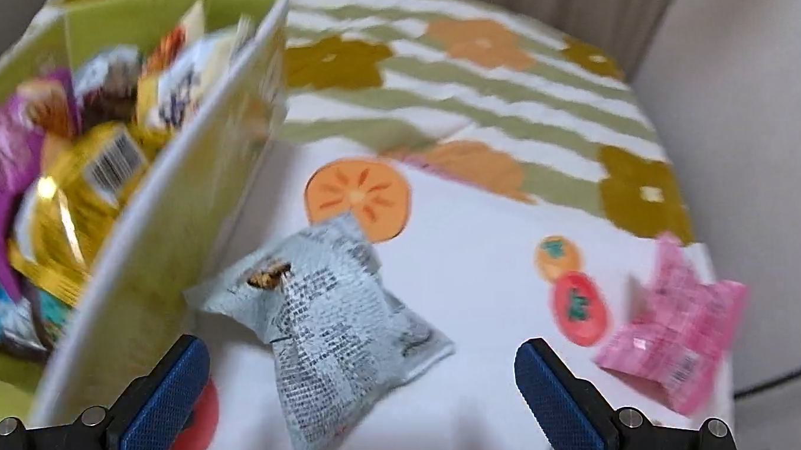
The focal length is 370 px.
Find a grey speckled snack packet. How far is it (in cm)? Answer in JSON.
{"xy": [345, 343], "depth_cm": 15.5}
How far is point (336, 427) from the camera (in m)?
0.155
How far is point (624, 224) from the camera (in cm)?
50.3
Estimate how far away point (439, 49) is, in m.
0.736
